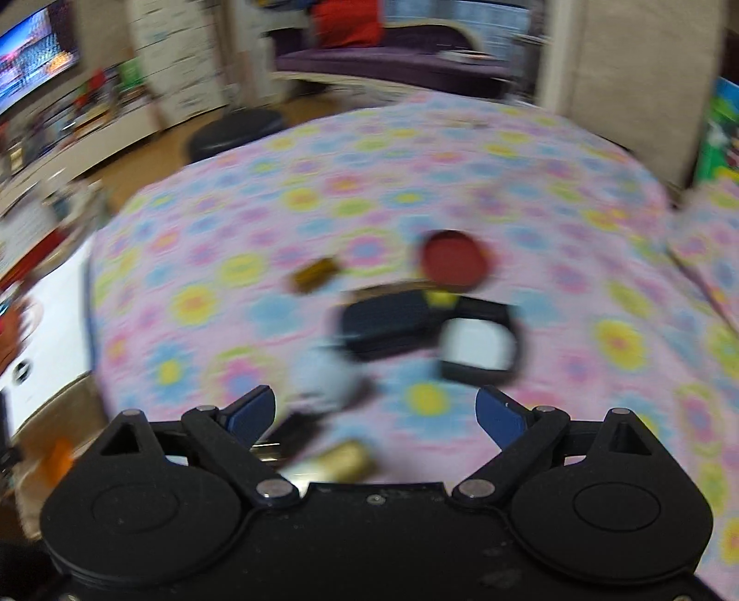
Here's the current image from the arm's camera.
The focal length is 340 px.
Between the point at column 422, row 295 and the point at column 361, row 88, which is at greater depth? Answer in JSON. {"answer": "point at column 361, row 88"}
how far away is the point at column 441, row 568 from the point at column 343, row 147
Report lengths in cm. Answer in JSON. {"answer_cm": 65}
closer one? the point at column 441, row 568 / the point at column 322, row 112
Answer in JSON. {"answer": "point at column 441, row 568"}
